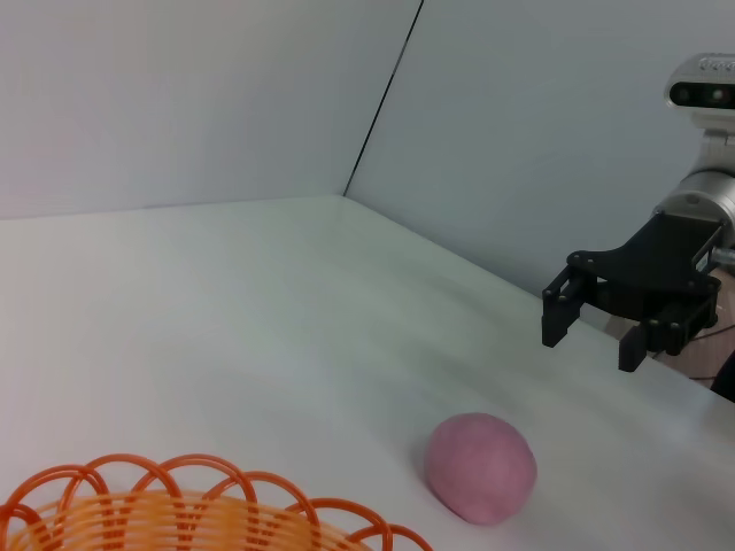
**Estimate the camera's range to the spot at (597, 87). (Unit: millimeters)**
about 775 millimeters

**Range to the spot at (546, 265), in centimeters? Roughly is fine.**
about 84 centimeters

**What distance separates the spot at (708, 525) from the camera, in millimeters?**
about 494 millimeters

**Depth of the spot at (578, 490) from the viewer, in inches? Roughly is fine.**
about 18 inches

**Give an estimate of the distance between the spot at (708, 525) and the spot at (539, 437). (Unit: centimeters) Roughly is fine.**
about 13 centimeters

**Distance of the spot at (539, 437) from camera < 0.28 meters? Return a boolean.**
false

